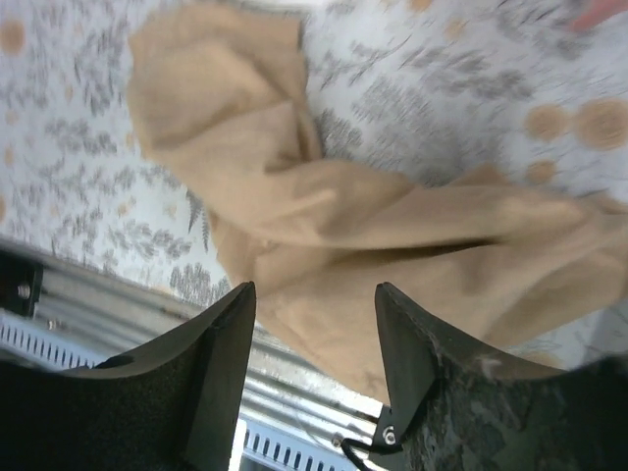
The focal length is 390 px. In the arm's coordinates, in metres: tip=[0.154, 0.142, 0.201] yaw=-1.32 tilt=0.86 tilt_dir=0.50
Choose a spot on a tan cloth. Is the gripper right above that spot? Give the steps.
Tan cloth: at (508, 262)
Where the gripper would land: (367, 258)
Offset right in the picture ≈ 0.089 m
Offset up in the picture ≈ 0.001 m
Picture right, in the arm's axes = (cos(yaw), sin(yaw)) = (cos(-1.32), sin(-1.32)) = (0.248, -0.969)
Picture up, in the arm's axes = (-sin(yaw), cos(yaw)) = (0.969, 0.248)
Move = offset right * picture right + offset up * picture up = 0.089 * (0.248, -0.969) + 0.001 * (0.969, 0.248) = (0.023, -0.086) m
New position = tip + move = (0.154, 0.142) + (0.023, -0.086) = (0.177, 0.056) m
Distance to move = sqrt(0.023^2 + (-0.086)^2) = 0.089 m
Lined up (within 0.02 m)? 0.089 >= 0.02, so no
